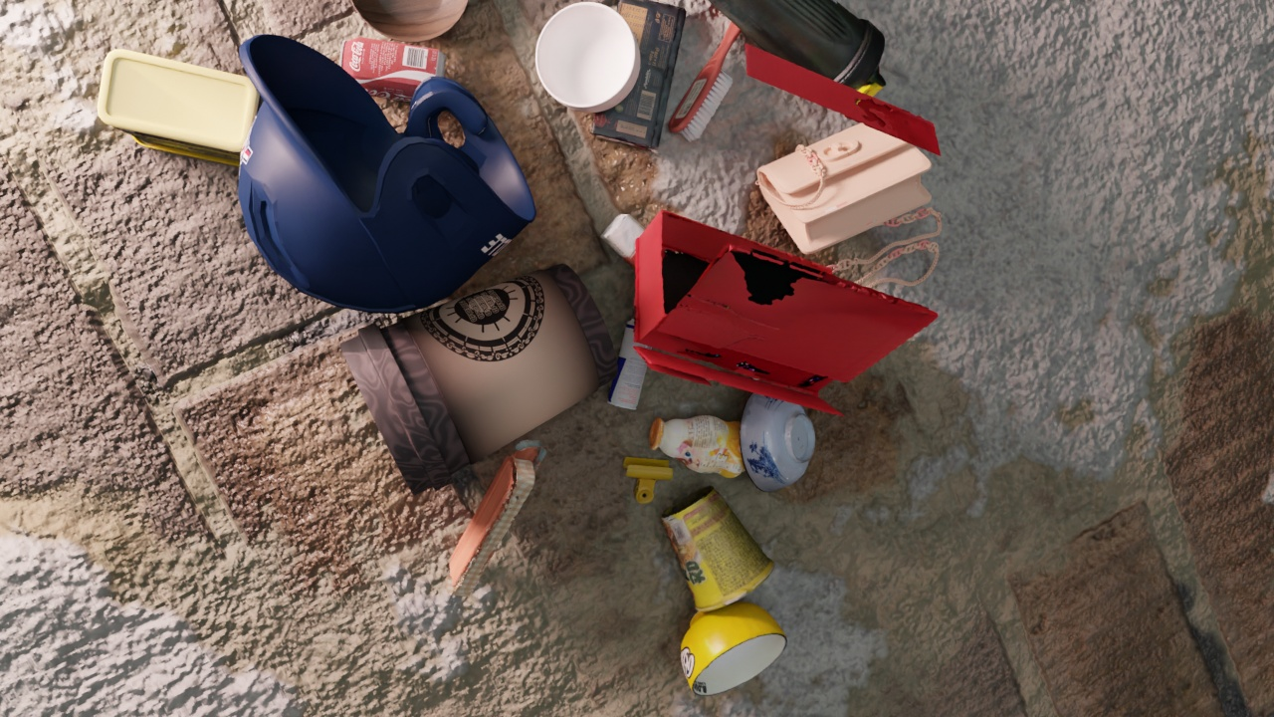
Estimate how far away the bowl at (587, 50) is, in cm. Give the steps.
Edges: (587, 2), (587, 112)
Actual size ≈ 11.2 cm
Size in pixels = 112 − 2 = 110 px
Focal length ≈ 910 px
Distance from the camera = focal length × actual size ÷ size in pixels = 910 × 11.2 ÷ 110 = 92.7 cm
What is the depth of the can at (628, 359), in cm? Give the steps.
Edges: (634, 319), (612, 405)
Actual size ≈ 9.5 cm
Size in pixels = √((634 − 612)² + (405 − 319)²) = 89 px
Distance from the camera = focal length × actual size ÷ size in pixels = 910 × 9.5 ÷ 89 = 97.1 cm
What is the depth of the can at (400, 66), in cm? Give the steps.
Edges: (341, 57), (443, 75)
Actual size ≈ 10.2 cm
Size in pixels = √((443 − 341)² + (75 − 57)²) = 104 px
Distance from the camera = focal length × actual size ÷ size in pixels = 910 × 10.2 ÷ 104 = 89.2 cm
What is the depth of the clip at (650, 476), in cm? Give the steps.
Edges: (625, 474), (673, 474)
Actual size ≈ 5.2 cm
Size in pixels = 673 − 625 = 48 px
Distance from the camera = focal length × actual size ÷ size in pixels = 910 × 5.2 ÷ 48 = 98.6 cm
